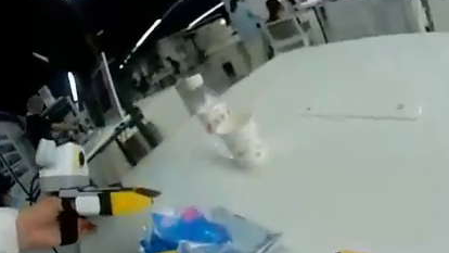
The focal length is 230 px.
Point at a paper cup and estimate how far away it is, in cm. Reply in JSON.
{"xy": [239, 134], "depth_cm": 36.3}
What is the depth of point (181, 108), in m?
2.226
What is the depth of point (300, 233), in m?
0.249
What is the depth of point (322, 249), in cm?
21.9
